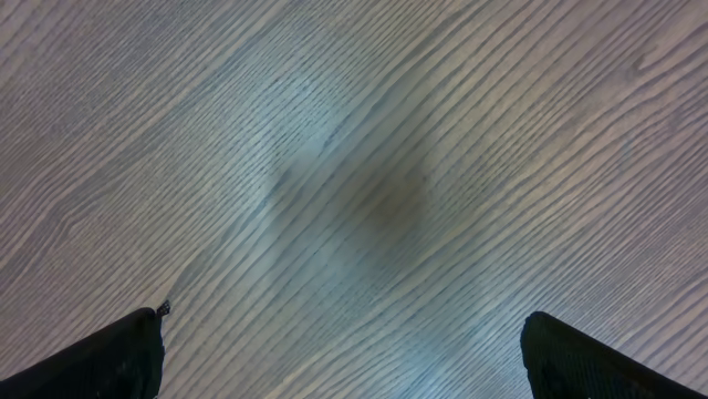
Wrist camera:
measured depth of the spot at (158, 364): 9.0 cm
camera depth of the spot at (122, 18): 25.1 cm
distance camera to the spot at (679, 163): 27.1 cm
the spot at (548, 292) depth value: 28.2 cm
Euclidean the spot at (158, 364)–the spot at (674, 150): 35.4 cm
the spot at (466, 110) z distance from camera: 26.3 cm
the spot at (674, 150) range from camera: 27.0 cm
the spot at (483, 121) depth value: 26.5 cm
